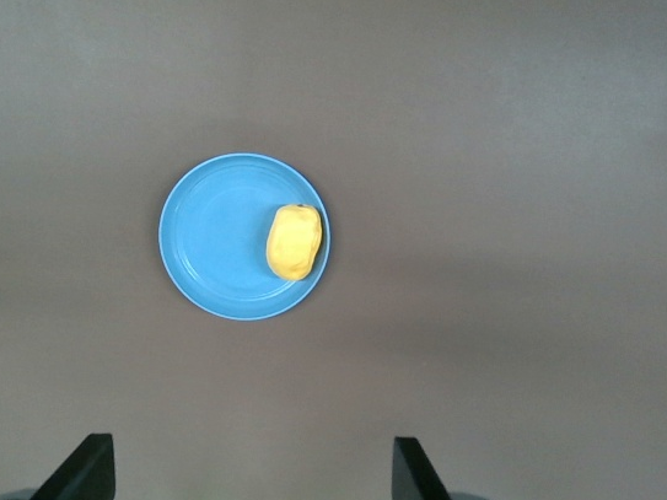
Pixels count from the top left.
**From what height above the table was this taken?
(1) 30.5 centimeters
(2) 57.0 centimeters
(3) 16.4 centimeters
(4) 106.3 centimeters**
(2) 57.0 centimeters

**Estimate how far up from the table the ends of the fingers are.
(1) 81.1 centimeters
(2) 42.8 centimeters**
(2) 42.8 centimeters

